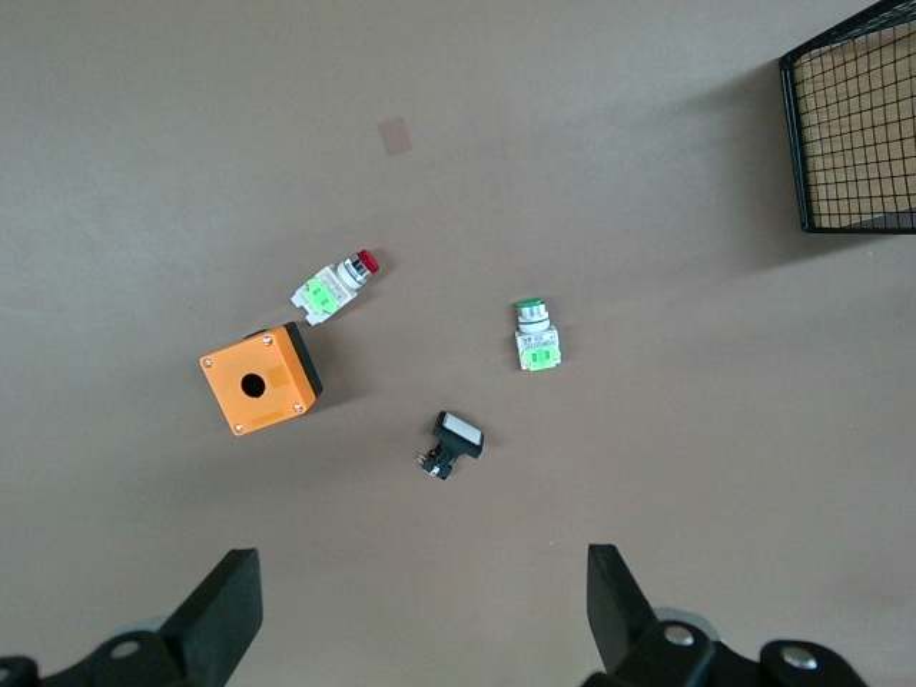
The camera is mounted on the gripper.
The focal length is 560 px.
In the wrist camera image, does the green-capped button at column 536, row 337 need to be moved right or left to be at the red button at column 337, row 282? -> Left
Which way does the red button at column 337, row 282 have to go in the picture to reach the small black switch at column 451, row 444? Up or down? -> Down
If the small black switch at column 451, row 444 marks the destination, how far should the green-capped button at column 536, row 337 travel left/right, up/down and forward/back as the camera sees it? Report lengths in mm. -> Left 78 millimeters, then down 101 millimeters, then forward 13 millimeters
